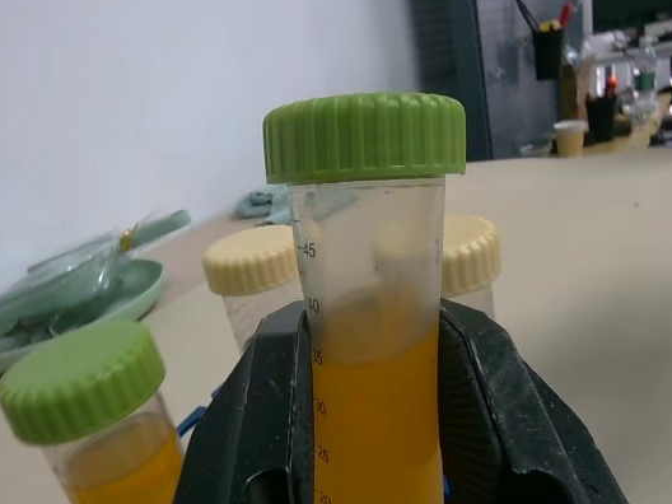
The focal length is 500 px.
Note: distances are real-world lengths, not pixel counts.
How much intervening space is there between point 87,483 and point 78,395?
0.94 inches

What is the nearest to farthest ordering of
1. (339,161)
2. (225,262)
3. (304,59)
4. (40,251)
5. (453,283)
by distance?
1. (339,161)
2. (453,283)
3. (225,262)
4. (40,251)
5. (304,59)

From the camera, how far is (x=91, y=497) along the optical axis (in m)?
0.110

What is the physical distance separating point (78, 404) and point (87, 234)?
1.826ft

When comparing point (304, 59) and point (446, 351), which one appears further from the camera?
point (304, 59)

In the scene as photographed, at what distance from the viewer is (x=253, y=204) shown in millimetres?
714

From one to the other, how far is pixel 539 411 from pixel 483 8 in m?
1.295

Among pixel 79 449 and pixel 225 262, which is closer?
pixel 79 449

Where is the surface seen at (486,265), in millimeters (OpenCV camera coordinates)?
(37, 3, 123)

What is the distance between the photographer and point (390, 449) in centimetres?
8.5

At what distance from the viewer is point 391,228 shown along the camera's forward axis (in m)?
0.078

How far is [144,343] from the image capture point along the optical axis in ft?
0.381

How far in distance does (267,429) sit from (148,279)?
0.449 metres

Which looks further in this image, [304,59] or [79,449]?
[304,59]

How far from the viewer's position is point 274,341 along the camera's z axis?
78 millimetres

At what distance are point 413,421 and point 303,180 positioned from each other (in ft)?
0.147

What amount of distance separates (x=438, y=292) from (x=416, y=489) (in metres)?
0.036

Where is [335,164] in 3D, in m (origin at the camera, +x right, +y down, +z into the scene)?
(0.000, -0.013, 0.073)

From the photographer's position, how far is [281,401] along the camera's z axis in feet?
0.216

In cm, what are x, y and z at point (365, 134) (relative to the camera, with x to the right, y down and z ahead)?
(0.4, -1.7, 7.1)

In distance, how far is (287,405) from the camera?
0.065 m

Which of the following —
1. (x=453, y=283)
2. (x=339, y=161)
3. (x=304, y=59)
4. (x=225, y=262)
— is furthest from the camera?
(x=304, y=59)

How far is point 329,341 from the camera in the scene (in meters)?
0.085
